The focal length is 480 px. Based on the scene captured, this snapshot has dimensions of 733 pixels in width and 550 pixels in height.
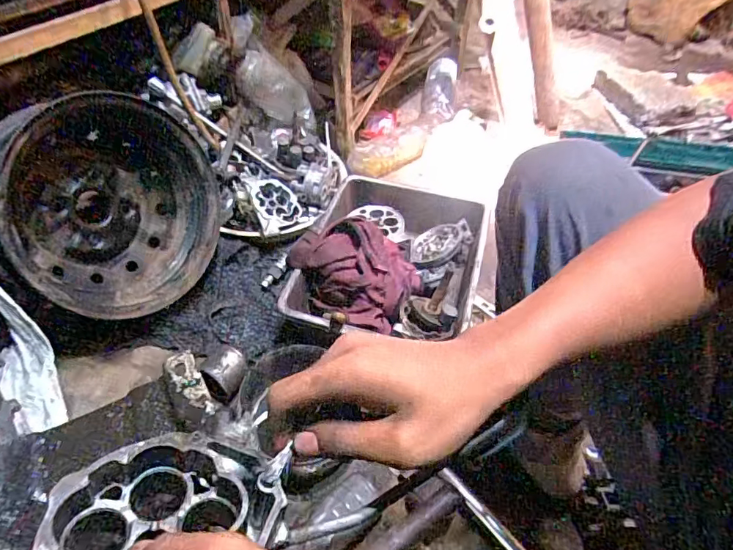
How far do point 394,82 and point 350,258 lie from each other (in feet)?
2.50

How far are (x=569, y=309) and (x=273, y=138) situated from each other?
96.0 centimetres

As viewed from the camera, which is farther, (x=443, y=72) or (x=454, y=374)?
(x=443, y=72)

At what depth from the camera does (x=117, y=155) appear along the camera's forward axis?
83.5cm

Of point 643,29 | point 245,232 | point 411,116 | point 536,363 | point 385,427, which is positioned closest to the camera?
point 385,427

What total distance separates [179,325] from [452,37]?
3.655 ft

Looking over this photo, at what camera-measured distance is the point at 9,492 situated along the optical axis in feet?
1.03

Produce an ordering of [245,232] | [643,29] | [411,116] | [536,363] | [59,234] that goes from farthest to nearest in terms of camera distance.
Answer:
[643,29], [411,116], [245,232], [59,234], [536,363]

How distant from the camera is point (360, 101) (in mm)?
1137

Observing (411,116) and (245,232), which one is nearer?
(245,232)

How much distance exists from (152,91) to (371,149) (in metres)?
0.51

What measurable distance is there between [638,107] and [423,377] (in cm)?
137.9

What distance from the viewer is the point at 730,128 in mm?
1322

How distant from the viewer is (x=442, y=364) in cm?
27.0

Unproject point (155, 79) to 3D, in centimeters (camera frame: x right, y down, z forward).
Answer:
(-41.1, -38.0, 92.0)

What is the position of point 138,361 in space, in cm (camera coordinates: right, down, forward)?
(-39.4, 15.0, 81.8)

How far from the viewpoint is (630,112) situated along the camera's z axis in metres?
1.34

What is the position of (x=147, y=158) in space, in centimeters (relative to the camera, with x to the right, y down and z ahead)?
(-39.5, -21.1, 85.2)

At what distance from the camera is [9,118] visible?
2.420 ft

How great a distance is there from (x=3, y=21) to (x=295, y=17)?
1.767 ft

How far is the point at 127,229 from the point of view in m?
0.88

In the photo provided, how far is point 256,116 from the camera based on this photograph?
1.11m

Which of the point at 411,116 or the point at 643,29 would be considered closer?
the point at 411,116
